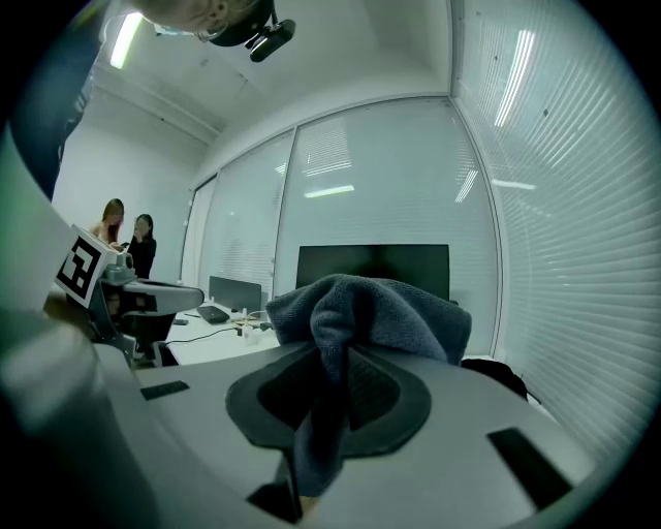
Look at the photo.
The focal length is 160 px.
i need the depth for the cloth at column 363, row 316
Roughly is fine. Answer: The cloth at column 363, row 316 sits about 9 centimetres away.
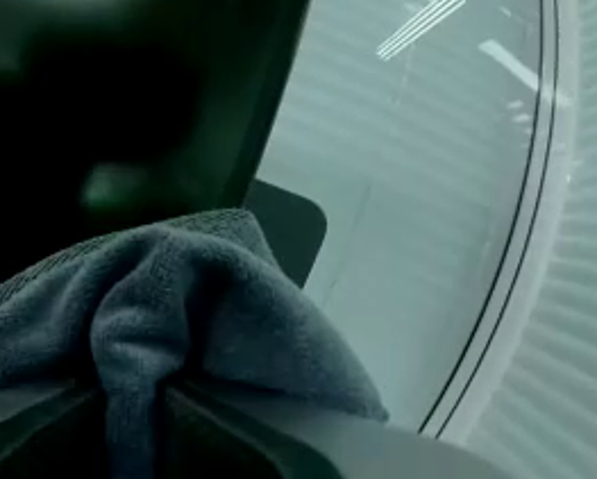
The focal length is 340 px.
i need the depth for the surface at column 314, row 196
Roughly is fine. Answer: The surface at column 314, row 196 sits about 32 centimetres away.
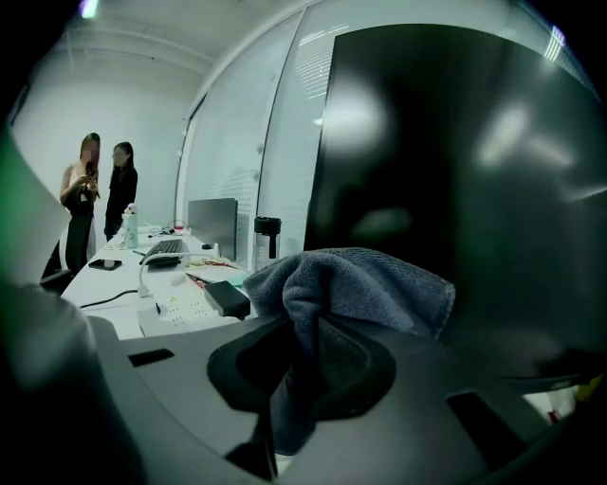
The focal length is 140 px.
i need the depth for the cloth at column 353, row 284
Roughly is fine. Answer: The cloth at column 353, row 284 sits about 8 centimetres away.
